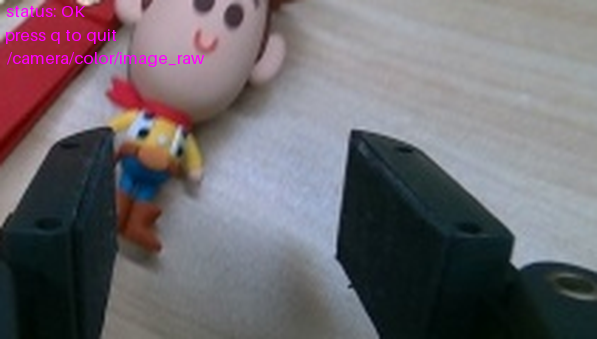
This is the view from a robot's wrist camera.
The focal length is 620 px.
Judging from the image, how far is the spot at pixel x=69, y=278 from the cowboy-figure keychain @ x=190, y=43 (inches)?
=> 2.3 inches
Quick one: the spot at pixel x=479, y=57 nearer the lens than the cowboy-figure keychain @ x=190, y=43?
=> no
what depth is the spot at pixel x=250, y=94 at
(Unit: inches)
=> 5.4 inches
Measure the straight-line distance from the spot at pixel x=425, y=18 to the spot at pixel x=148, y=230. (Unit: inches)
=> 3.3 inches
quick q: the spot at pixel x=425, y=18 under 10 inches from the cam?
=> yes
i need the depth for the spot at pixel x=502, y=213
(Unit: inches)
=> 5.3 inches
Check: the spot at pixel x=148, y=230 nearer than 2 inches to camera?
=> no
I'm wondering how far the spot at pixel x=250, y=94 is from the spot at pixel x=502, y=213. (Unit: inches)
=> 2.3 inches
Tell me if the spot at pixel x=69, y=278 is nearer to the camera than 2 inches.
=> no
